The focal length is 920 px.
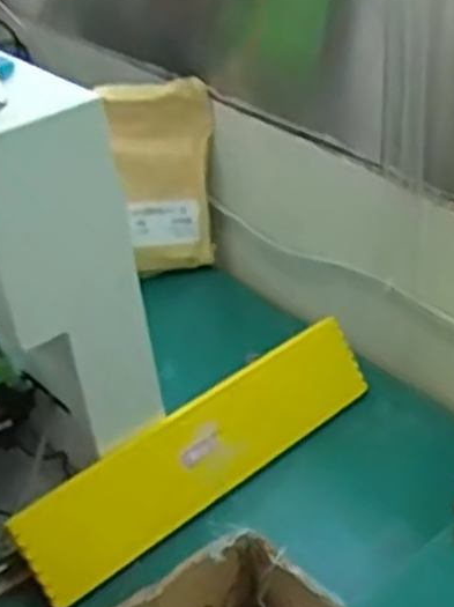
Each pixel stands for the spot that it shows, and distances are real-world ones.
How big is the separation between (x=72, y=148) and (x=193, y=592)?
11.60 inches

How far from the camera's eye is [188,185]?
3.551 ft

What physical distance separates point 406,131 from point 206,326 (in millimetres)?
363

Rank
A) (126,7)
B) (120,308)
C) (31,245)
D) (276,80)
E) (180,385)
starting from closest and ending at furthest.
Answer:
(31,245) → (120,308) → (180,385) → (276,80) → (126,7)

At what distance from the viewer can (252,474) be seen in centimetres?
81.0

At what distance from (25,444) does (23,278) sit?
0.717 ft

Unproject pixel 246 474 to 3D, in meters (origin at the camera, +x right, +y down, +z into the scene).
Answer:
(0.017, 0.150, 0.803)

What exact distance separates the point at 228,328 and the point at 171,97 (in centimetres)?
26.3

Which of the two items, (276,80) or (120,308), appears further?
(276,80)

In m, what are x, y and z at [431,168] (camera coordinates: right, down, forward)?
(0.177, -0.117, 0.795)

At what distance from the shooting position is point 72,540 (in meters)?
0.716

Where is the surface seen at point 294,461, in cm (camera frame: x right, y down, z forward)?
(6.1, 14.4, 82.7)

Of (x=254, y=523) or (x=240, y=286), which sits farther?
(x=240, y=286)

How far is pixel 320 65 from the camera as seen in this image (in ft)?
3.757

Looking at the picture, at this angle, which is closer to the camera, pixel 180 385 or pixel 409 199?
pixel 409 199

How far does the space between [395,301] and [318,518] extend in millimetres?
231

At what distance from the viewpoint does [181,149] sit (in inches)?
41.92

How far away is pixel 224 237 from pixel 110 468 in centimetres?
44.0

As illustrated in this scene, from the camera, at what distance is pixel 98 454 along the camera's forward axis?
0.741m

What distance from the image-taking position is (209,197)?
1.096 m

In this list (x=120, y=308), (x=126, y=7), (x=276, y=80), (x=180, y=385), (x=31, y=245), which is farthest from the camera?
(x=126, y=7)

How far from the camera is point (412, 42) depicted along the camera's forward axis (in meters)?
0.757

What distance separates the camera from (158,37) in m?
1.610
